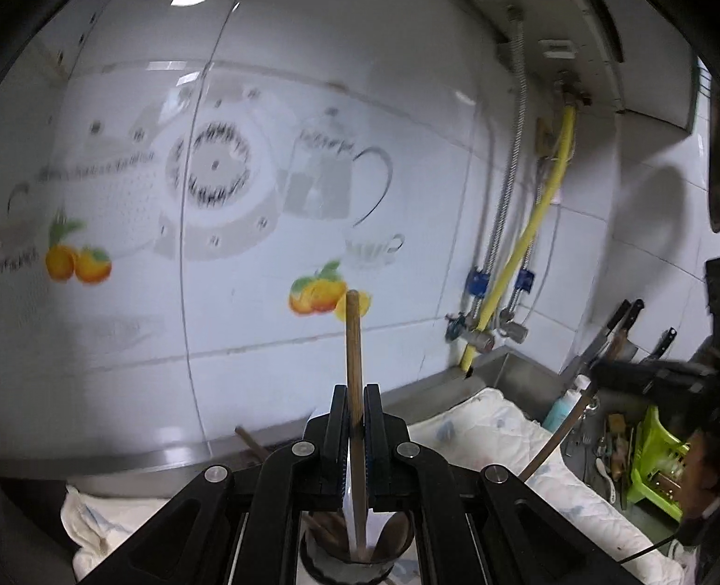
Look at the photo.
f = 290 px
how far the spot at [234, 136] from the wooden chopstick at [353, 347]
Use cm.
18.7 centimetres
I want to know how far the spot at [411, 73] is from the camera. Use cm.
24.8 centimetres
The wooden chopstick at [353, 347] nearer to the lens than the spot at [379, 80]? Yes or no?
Yes
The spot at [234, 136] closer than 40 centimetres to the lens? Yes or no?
Yes
